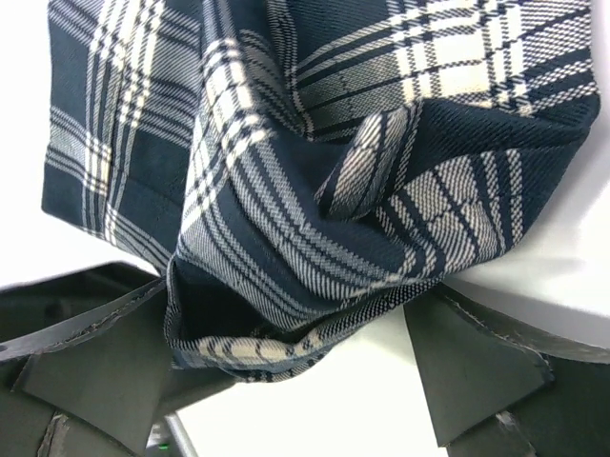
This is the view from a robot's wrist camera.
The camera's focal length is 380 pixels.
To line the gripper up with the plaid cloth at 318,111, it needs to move 9 mm right.
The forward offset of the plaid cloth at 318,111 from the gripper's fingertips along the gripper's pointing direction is 23 mm.
